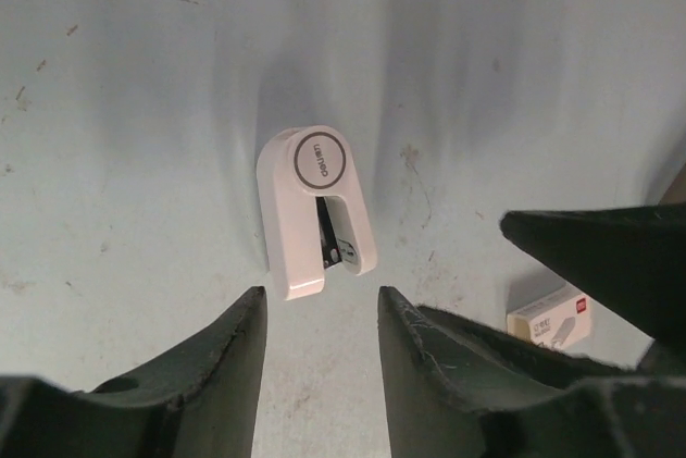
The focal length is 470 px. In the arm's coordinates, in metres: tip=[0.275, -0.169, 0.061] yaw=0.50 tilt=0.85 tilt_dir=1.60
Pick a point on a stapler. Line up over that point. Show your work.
Stapler: at (314, 212)
Where the gripper would land: (283, 275)
Error right in the picture ~ 0.013 m
Error up in the picture ~ 0.024 m
Picture right, in the arm's axes = (cos(yaw), sin(yaw)) = (cos(0.50), sin(0.50)) = (0.878, 0.479)
Picture up, in the arm's axes = (-sin(yaw), cos(yaw)) = (-0.479, 0.878)
Move = error right * picture right + error up * picture up = 0.013 * (0.878, 0.479) + 0.024 * (-0.479, 0.878) = (0.000, 0.027) m
New position = tip + move = (0.275, -0.169) + (0.000, 0.027) = (0.275, -0.142) m
Length of the move = sqrt(0.000**2 + 0.027**2) = 0.027 m
Lined up to begin with (within 0.02 m)? 0.027 >= 0.02, so no
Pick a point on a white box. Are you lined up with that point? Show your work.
White box: at (551, 321)
Where the gripper would land: (283, 275)
Error right in the picture ~ 0.169 m
Error up in the picture ~ -0.047 m
Picture right, in the arm's axes = (cos(yaw), sin(yaw)) = (cos(0.50), sin(0.50)) = (0.878, 0.479)
Picture up, in the arm's axes = (-sin(yaw), cos(yaw)) = (-0.479, 0.878)
Move = error right * picture right + error up * picture up = 0.169 * (0.878, 0.479) + (-0.047) * (-0.479, 0.878) = (0.171, 0.040) m
New position = tip + move = (0.275, -0.169) + (0.171, 0.040) = (0.446, -0.129) m
Length of the move = sqrt(0.171**2 + 0.040**2) = 0.176 m
Lined up (within 0.02 m)? 0.176 >= 0.02, so no
